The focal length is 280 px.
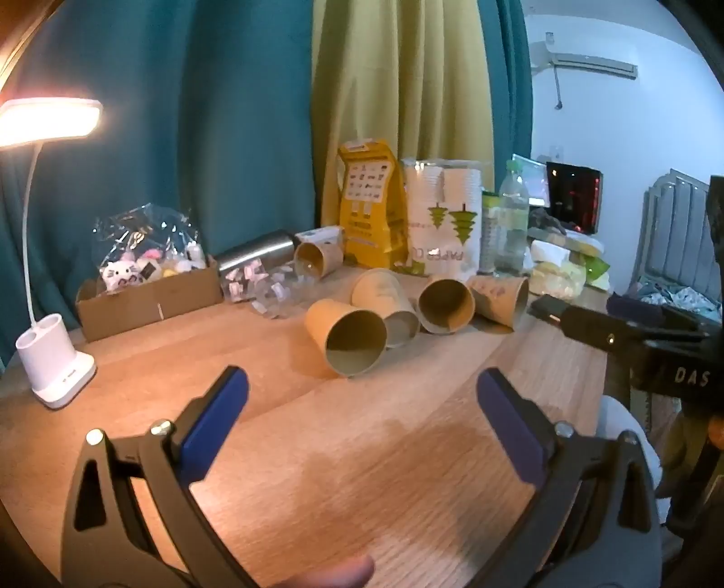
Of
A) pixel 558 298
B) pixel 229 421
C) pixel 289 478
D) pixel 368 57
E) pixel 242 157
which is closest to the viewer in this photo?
pixel 229 421

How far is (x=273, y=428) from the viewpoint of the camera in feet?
0.657

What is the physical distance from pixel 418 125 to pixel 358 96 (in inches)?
8.44

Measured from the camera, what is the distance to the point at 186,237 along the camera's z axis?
41.2 centimetres

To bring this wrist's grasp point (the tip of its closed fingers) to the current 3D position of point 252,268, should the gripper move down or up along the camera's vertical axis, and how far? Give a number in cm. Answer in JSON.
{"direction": "up", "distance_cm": 7.3}

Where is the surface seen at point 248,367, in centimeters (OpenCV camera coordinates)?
(-11.9, 7.9, 27.4)

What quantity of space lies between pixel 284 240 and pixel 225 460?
0.402 metres

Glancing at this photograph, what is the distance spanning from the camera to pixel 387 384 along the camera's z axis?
25.6cm

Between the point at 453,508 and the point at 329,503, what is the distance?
0.081 metres

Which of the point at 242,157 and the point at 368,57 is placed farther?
the point at 368,57

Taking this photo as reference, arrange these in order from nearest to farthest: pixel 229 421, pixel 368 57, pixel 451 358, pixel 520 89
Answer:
pixel 229 421
pixel 451 358
pixel 368 57
pixel 520 89

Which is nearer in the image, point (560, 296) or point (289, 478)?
point (289, 478)

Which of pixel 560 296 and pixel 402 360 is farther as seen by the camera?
pixel 560 296

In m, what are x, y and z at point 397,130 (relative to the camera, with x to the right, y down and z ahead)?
(0.097, -0.418, 0.622)

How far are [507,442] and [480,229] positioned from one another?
0.458 m

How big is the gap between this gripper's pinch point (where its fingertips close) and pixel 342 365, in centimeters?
14.9

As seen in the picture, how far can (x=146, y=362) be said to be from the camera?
25.5 centimetres

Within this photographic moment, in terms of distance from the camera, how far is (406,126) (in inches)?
25.16

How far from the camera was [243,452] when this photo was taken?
17.5cm

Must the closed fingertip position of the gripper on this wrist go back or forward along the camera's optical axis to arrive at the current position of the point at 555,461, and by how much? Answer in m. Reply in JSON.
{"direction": "back", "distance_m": 0.081}

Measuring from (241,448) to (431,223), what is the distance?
44.4 centimetres

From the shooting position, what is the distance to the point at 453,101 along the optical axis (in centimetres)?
71.4

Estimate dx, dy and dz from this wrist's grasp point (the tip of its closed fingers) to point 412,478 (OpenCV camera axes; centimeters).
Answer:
(3.7, 9.3, 2.9)

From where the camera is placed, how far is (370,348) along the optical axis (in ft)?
0.948

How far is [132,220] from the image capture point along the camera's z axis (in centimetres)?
33.3

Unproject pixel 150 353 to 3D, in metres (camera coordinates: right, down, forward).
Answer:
(-0.264, 0.076, 0.272)

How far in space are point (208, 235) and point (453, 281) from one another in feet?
1.365
